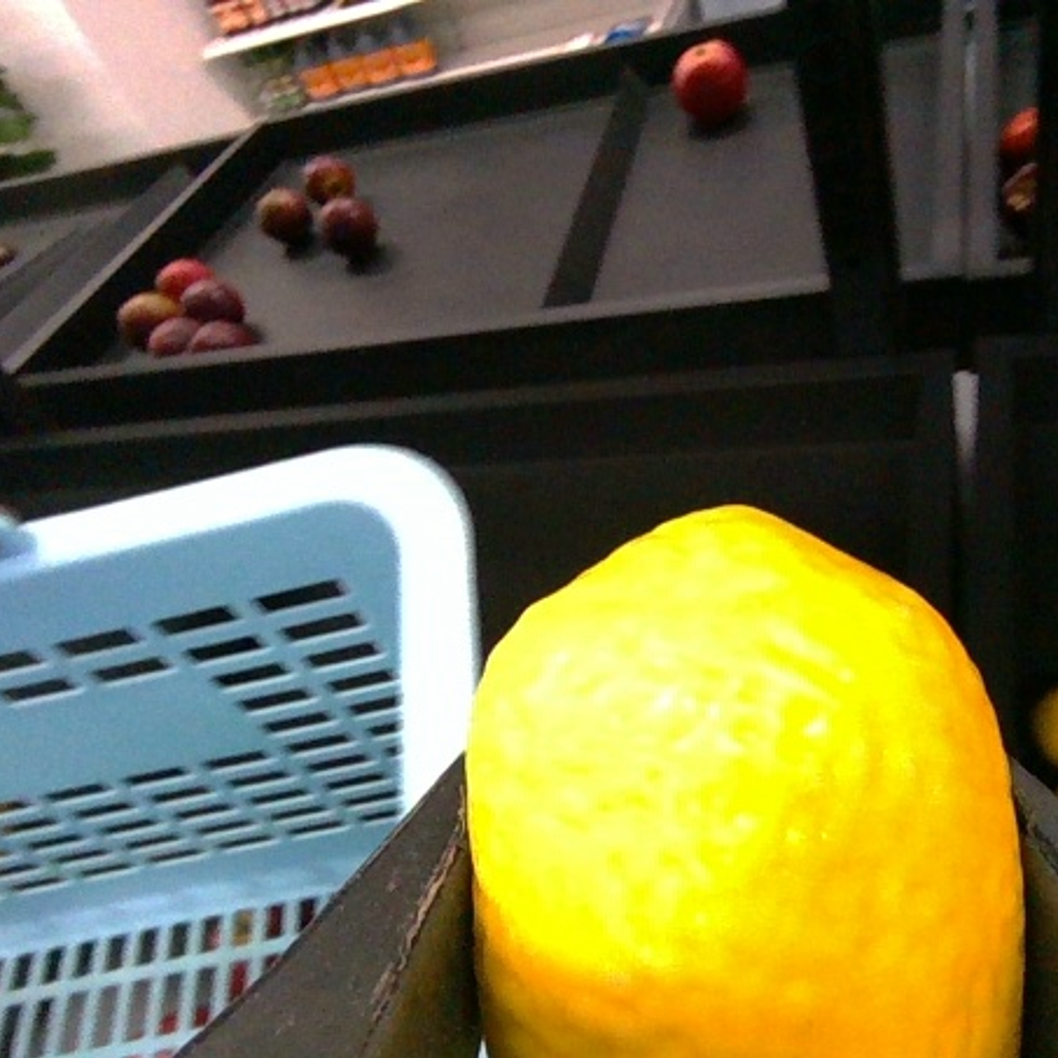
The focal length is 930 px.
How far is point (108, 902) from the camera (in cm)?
38.3
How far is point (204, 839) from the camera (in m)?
0.358
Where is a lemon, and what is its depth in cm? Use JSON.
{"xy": [746, 818], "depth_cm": 6.8}
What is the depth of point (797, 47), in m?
0.587
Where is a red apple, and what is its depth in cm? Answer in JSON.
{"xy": [713, 75], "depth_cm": 114.9}
